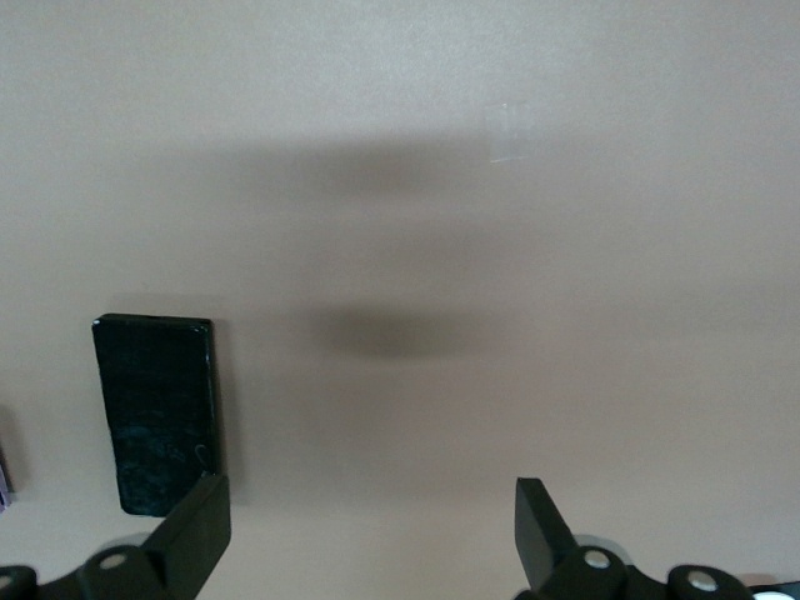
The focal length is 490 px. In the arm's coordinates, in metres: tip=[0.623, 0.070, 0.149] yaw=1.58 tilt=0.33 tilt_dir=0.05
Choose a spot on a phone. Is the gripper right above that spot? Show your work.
Phone: pixel (154, 359)
Spot straight below the gripper: (382, 304)
Offset right in the image ≈ -0.146 m
Offset up in the image ≈ -0.029 m
Image right, in the arm's axes = (cos(yaw), sin(yaw)) = (cos(1.58), sin(1.58)) = (-0.009, 1.000)
Image up, in the arm's axes = (-sin(yaw), cos(yaw)) = (-1.000, -0.009)
Move = offset right · image right + offset up · image up = -0.146 · (-0.009, 1.000) + (-0.029) · (-1.000, -0.009) = (0.030, -0.146) m
New position = tip + move = (0.623, 0.070) + (0.030, -0.146) = (0.653, -0.076) m
Distance to move = √(0.030² + (-0.146)²) = 0.149 m
Lined up (within 0.02 m)? 0.149 ≥ 0.02, so no
